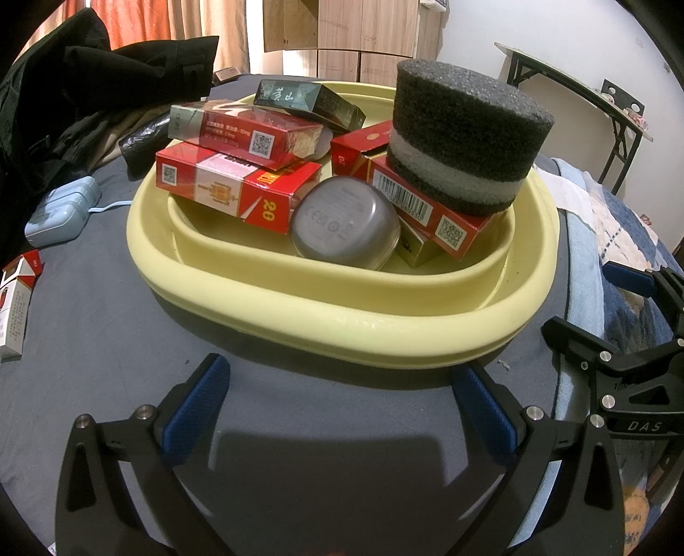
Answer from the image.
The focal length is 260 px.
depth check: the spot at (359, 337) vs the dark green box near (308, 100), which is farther The dark green box near (308, 100).
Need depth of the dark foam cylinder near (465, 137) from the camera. 2.8 in.
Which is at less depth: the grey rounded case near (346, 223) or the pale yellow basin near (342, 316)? The pale yellow basin.
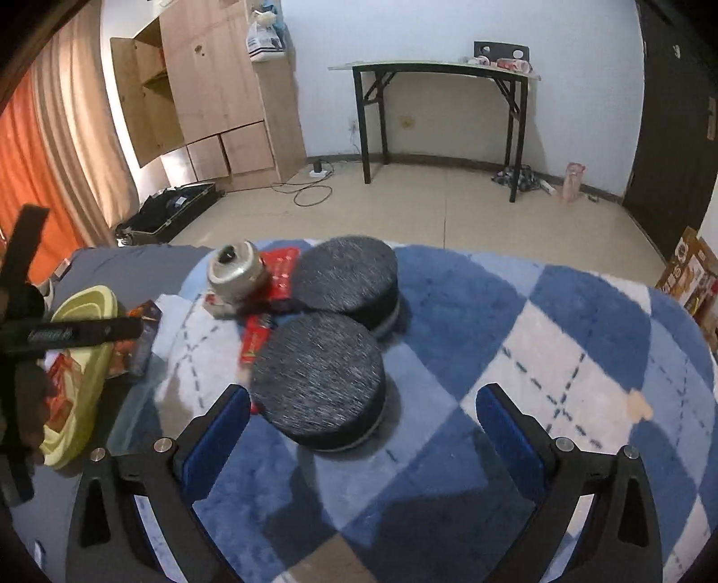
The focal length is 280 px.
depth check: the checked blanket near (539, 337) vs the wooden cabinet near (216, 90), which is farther The wooden cabinet.
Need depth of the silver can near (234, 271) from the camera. 6.8 in.
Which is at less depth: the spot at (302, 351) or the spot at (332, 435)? The spot at (332, 435).
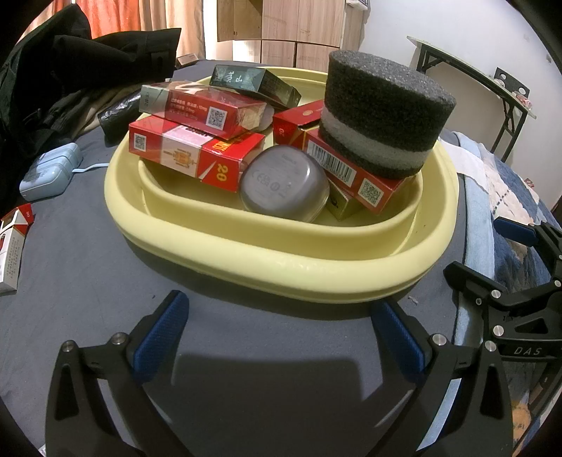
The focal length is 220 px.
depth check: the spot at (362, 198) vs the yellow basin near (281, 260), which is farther The spot at (362, 198).
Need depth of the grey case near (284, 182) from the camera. 4.3 in.
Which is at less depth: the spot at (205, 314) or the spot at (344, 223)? The spot at (205, 314).
